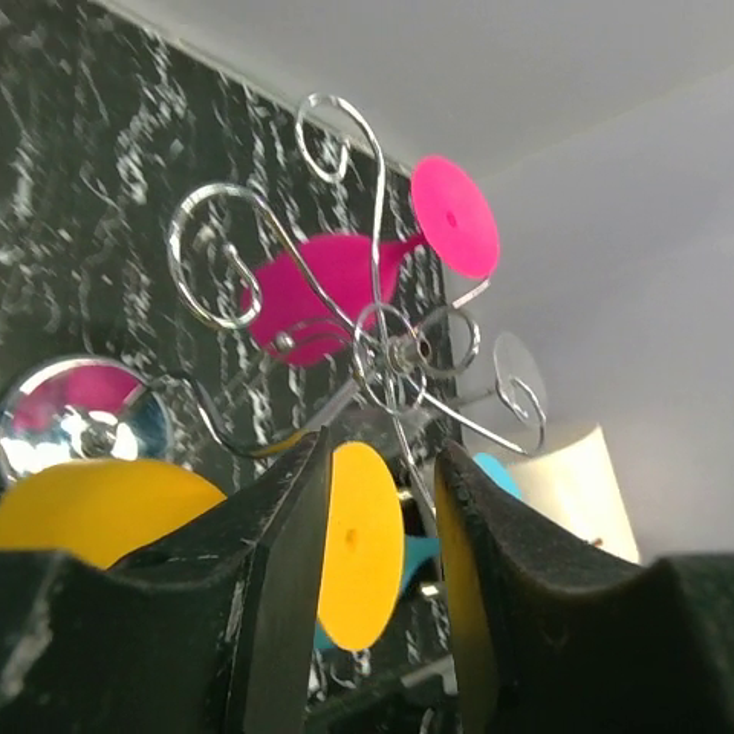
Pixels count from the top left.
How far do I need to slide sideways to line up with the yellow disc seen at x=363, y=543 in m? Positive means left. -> 0.008
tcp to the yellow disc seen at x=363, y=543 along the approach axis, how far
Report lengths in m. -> 0.016
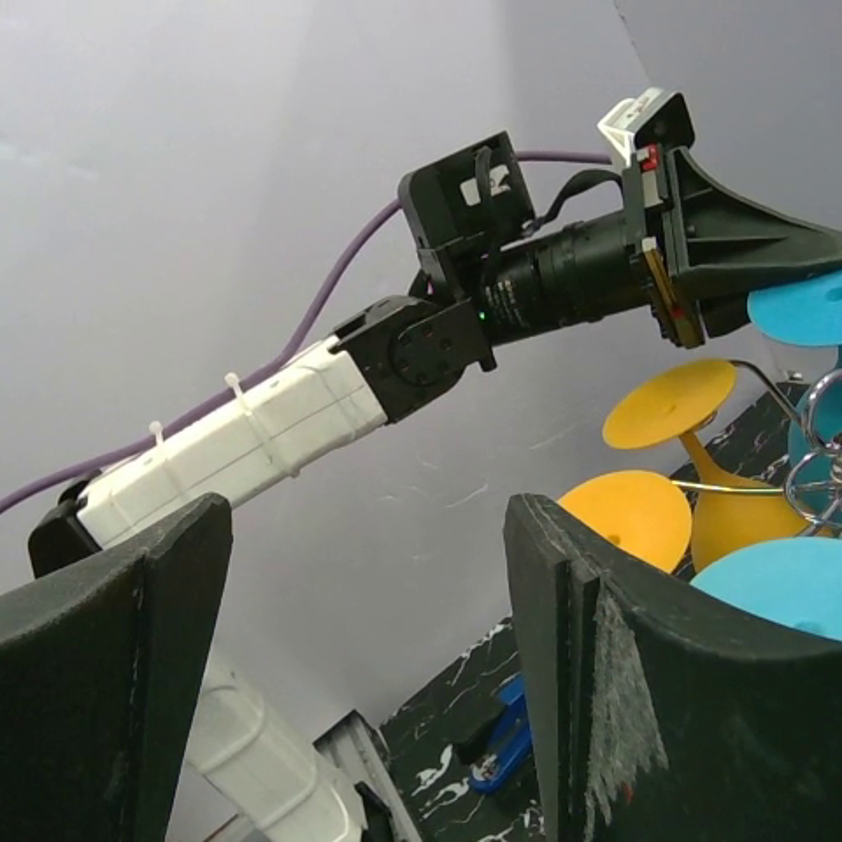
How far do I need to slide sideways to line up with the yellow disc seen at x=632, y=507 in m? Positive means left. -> -0.110
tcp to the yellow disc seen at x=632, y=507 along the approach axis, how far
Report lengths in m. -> 0.082
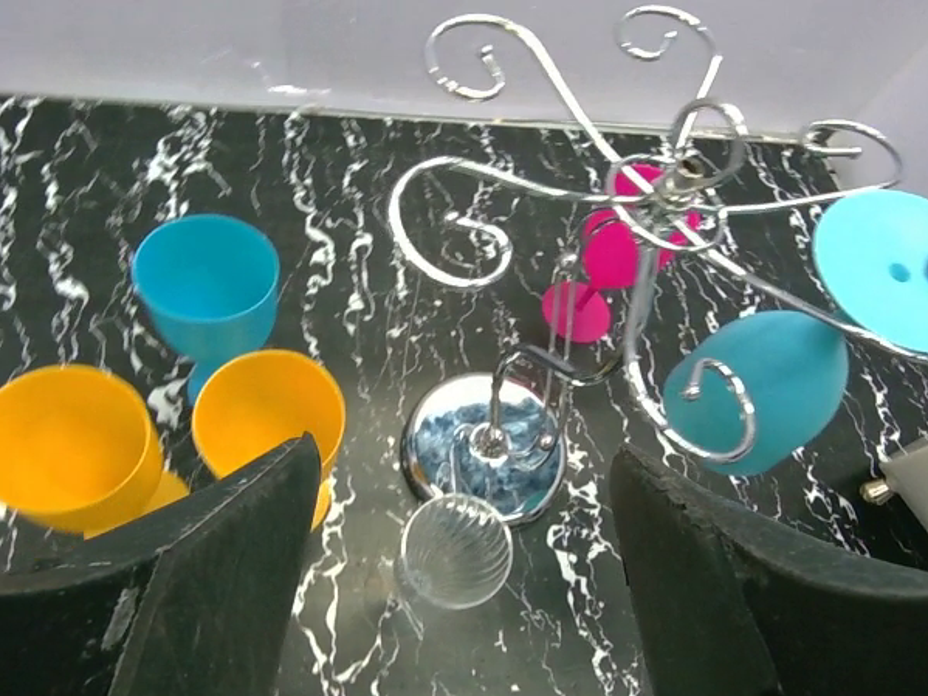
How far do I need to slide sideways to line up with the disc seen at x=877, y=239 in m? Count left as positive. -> -0.166
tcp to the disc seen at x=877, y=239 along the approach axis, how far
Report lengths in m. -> 0.118
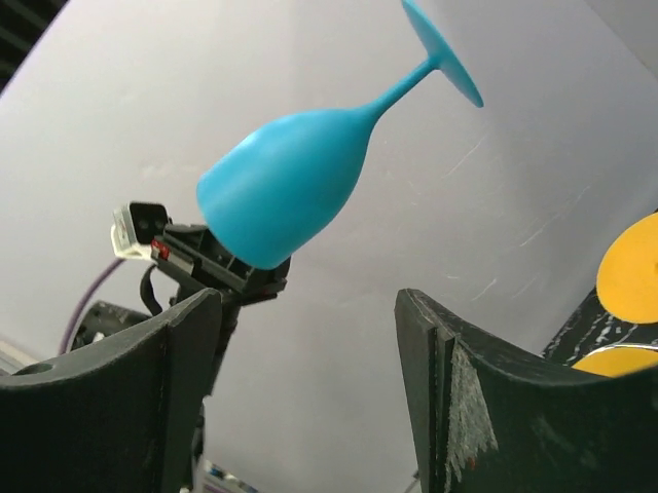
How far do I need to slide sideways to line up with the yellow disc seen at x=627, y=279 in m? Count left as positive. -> -0.193
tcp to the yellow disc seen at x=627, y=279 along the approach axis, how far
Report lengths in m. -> 0.058
